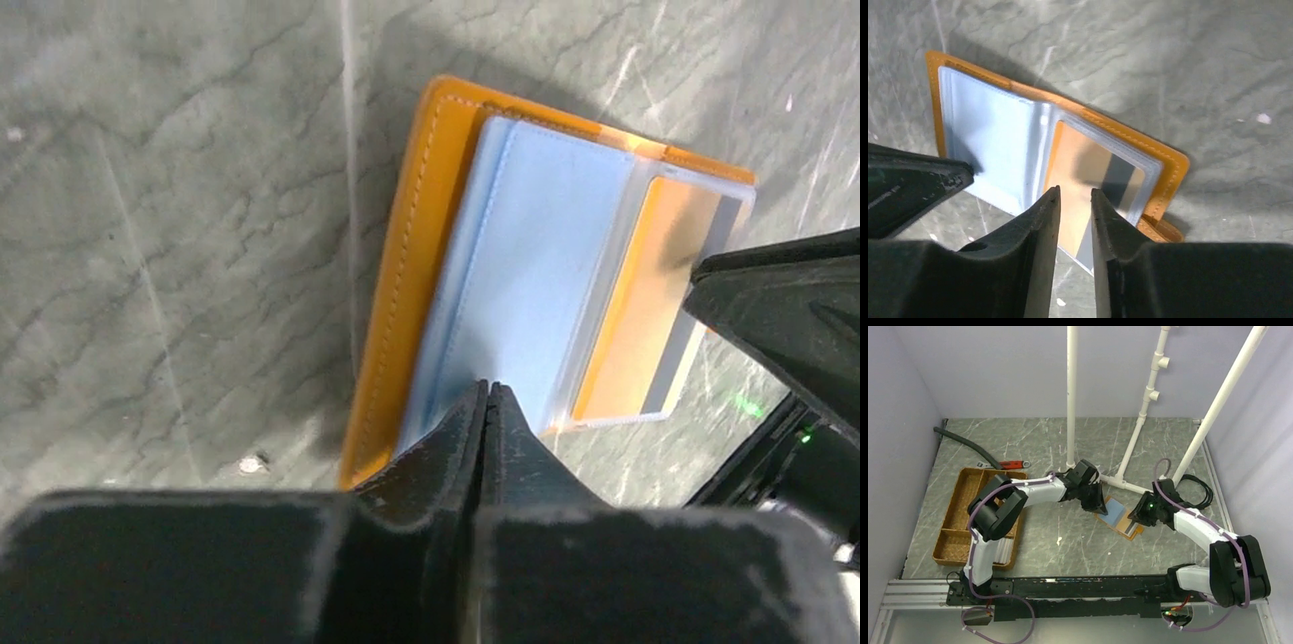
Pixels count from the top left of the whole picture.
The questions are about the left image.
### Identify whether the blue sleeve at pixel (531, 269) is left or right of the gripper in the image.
right

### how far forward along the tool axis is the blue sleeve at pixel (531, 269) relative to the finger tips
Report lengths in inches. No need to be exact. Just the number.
1

